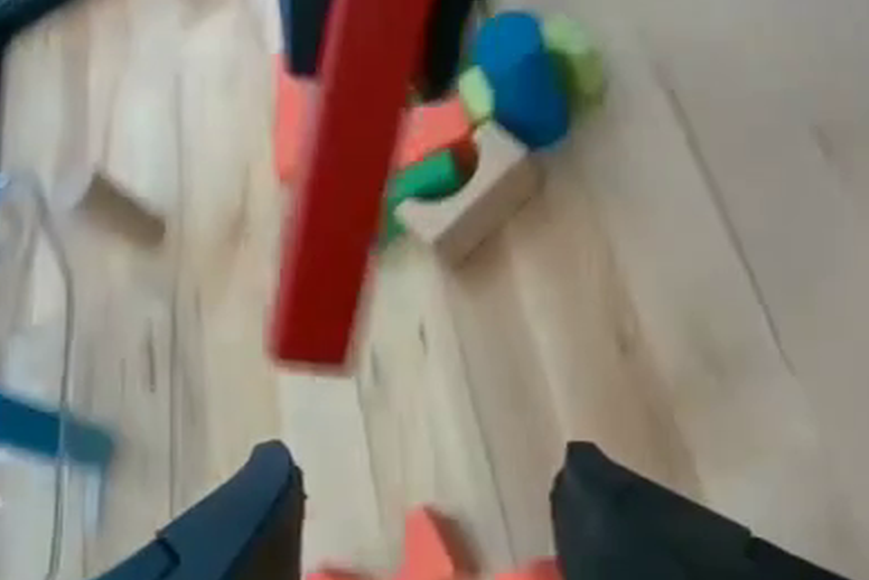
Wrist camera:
How far does the long red block at (x=319, y=325) sit to either side of the jaws, in inches? Reply in plain English.

The side-to-side move that centers the gripper on the long red block at (x=319, y=325) is 0.7 inches left.

State the up/down offset of the long red block at (x=319, y=325) from the gripper's pointing line in the gripper's frame. Measure in inches. Reply in plain English.

The up/down offset of the long red block at (x=319, y=325) from the tool axis, in the tool frame, is 0.7 inches up.

